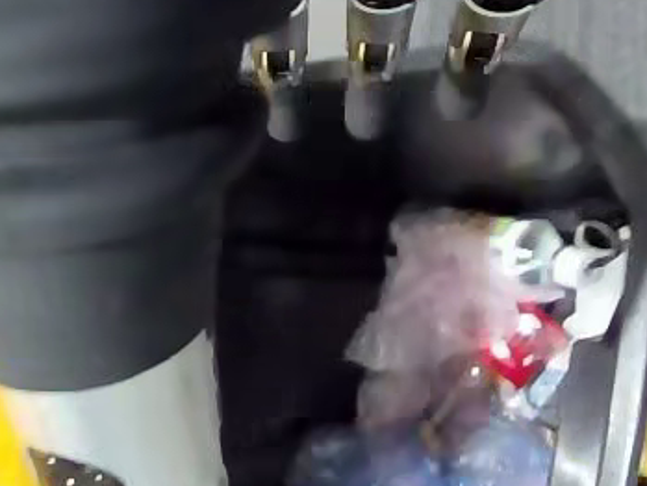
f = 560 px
Which is nearer to us in this shot, the red scrap at (x=521, y=347) or pixel (x=8, y=260)?
pixel (x=8, y=260)
I need to know: is pixel (x=275, y=125) nearer the camera than pixel (x=171, y=175) is? Reply YES or NO.
NO
How far off is pixel (x=458, y=338) from whoever took this picture?
465 millimetres
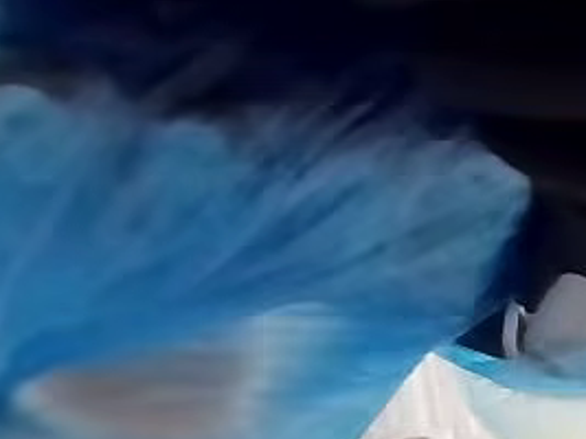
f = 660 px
Which is nearer to us in this shot, pixel (x=66, y=106) or pixel (x=556, y=293)?
pixel (x=66, y=106)
How far off is pixel (x=165, y=75) from whoever took this picture?
87 millimetres
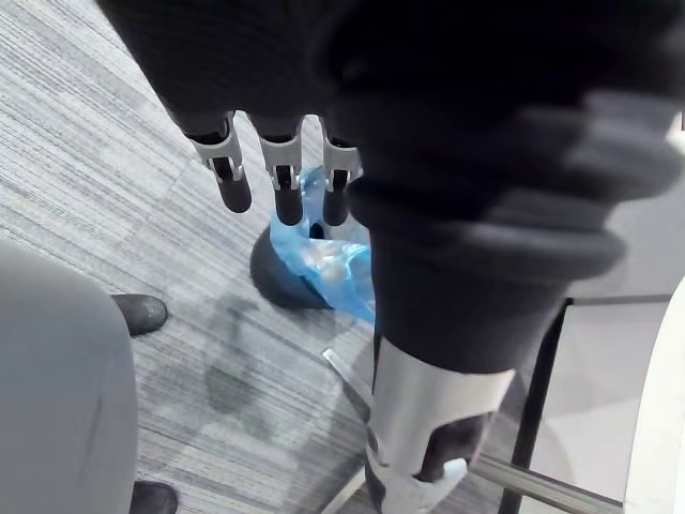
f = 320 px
Which is nearer to us in this shot, pixel (x=612, y=285) or pixel (x=217, y=281)?
pixel (x=217, y=281)
How far off is pixel (x=147, y=269) from whoever took this picture?
530 millimetres
